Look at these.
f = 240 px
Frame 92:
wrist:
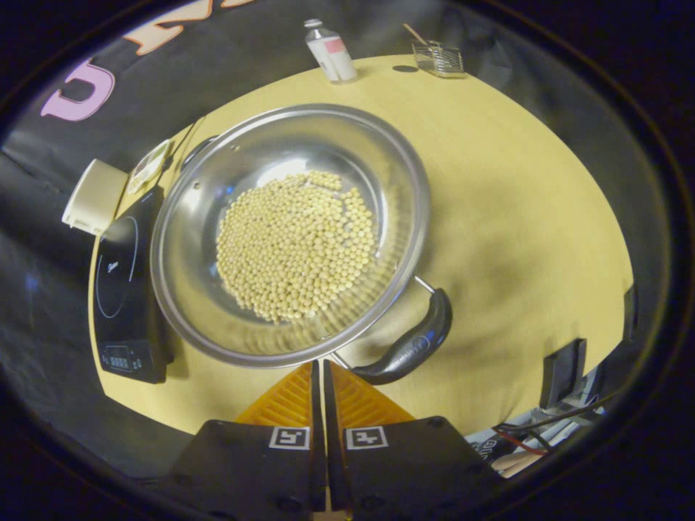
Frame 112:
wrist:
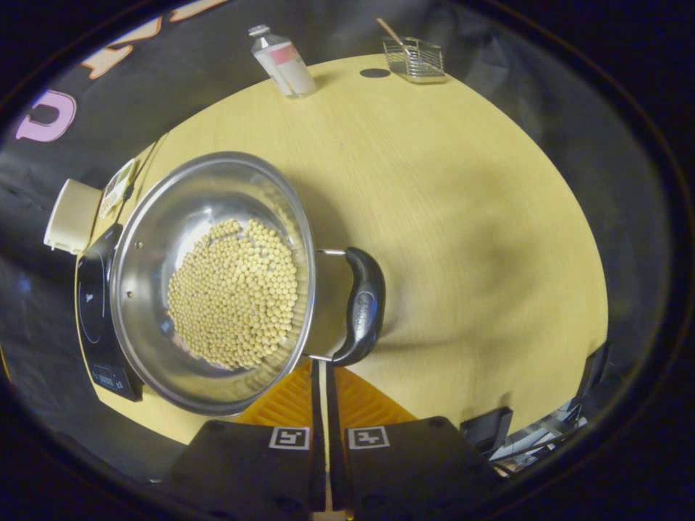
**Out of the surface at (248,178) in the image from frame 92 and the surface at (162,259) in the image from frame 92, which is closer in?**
The surface at (162,259) in the image from frame 92

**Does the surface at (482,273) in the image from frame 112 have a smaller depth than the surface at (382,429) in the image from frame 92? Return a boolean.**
False

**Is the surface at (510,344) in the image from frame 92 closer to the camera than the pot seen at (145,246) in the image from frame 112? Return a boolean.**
True

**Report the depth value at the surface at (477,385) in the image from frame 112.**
16.1 cm

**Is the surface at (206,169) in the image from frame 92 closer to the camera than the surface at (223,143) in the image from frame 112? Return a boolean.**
True

